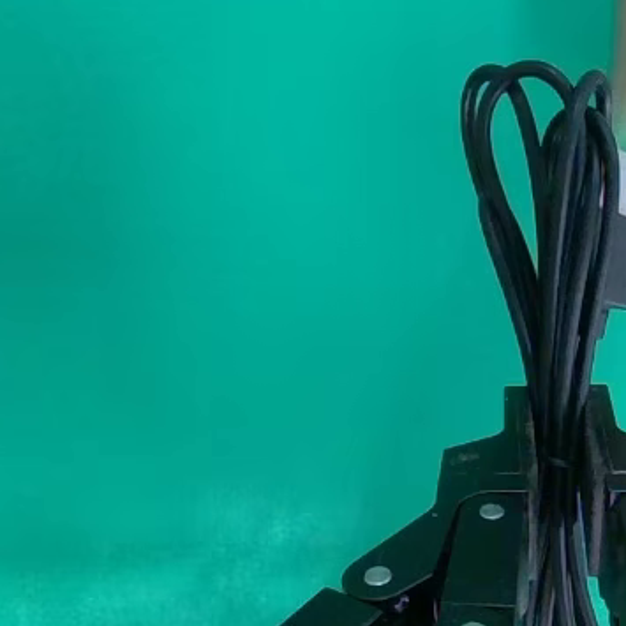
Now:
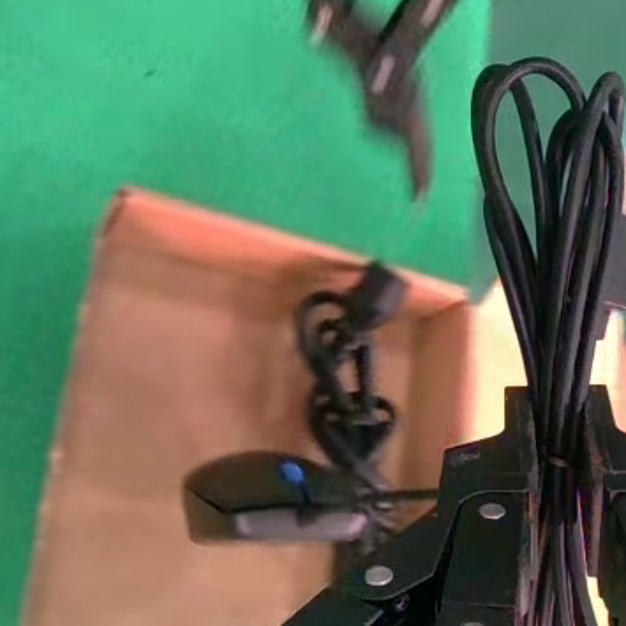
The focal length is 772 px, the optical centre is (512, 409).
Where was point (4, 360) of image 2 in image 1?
out of view
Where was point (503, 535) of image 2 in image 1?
on the gripper
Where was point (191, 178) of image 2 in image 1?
out of view
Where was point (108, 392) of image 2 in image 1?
out of view
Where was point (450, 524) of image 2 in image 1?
on the gripper
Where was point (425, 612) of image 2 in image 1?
on the gripper
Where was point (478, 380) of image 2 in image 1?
out of view
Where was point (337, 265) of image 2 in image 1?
out of view
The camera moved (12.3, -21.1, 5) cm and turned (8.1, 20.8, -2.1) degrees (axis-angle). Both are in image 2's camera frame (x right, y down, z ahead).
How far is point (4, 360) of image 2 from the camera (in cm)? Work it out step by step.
Match in image 1: out of view, so can't triangulate
Depth by eye: about 31.4 cm
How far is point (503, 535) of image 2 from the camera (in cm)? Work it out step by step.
Match in image 1: it moves with the camera, so can't triangulate
Depth by eye: about 10.9 cm
